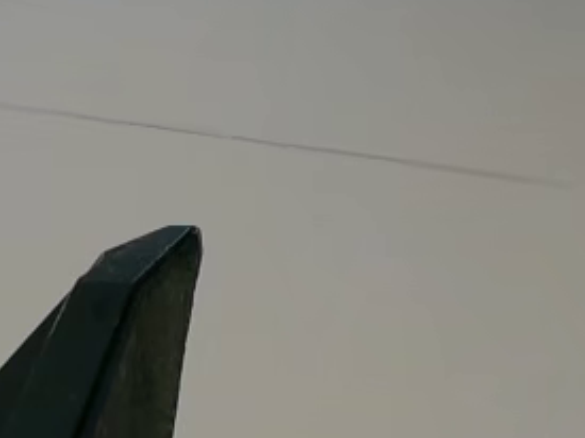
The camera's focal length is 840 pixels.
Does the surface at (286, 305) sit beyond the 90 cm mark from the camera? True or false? false
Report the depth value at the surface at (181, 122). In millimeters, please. 459 mm
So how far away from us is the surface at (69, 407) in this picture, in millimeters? 83 mm
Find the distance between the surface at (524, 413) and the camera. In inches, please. 12.1 in
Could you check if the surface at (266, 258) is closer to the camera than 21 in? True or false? true
